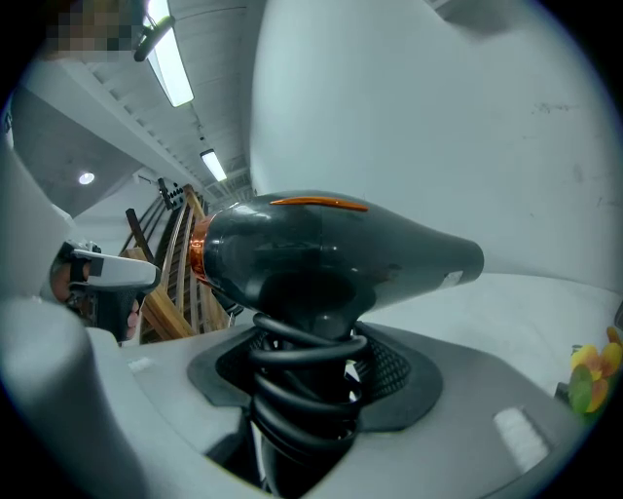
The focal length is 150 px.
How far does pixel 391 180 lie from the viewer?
407mm

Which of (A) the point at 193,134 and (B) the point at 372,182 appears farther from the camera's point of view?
(A) the point at 193,134

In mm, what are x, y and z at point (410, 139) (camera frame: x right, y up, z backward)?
(255, 282, -285)

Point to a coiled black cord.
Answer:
(297, 390)

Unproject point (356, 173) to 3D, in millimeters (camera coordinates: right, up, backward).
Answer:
(176, 292, -522)

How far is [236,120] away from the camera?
5.227ft

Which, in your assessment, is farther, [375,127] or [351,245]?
[375,127]

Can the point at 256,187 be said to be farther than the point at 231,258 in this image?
Yes

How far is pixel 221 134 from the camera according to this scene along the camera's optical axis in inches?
68.94

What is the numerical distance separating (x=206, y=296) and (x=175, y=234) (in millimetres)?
851

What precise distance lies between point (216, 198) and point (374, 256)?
5.09 meters

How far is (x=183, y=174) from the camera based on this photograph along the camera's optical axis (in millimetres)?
1897

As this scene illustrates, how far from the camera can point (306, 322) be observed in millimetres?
84

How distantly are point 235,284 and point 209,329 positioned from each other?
5.749 ft

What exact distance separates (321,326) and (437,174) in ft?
1.40

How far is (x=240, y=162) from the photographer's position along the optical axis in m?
2.92

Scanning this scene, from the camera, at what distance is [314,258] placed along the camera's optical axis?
2.95 inches

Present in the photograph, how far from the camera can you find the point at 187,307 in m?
1.13
